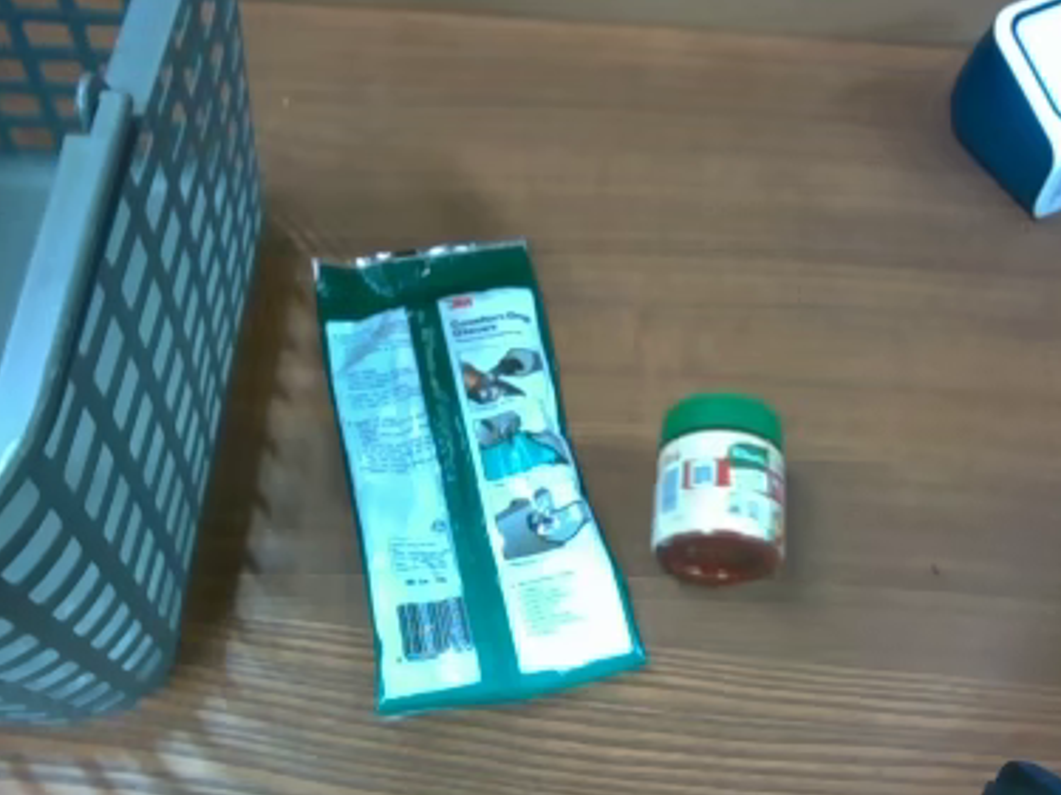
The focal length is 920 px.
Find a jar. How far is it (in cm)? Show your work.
Pixel: (720, 465)
Edges: (720, 394), (720, 584)
Size in the image = 584 - 394 = 190 px
Physical size ≈ 9.9 cm
Distance = focal length * physical size / size in the image = 920 * 9.9 / 190 = 47.9 cm
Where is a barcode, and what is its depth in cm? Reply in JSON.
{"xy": [431, 623], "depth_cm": 47.2}
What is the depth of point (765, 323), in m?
0.58
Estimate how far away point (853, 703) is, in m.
0.48
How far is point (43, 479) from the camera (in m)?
0.27
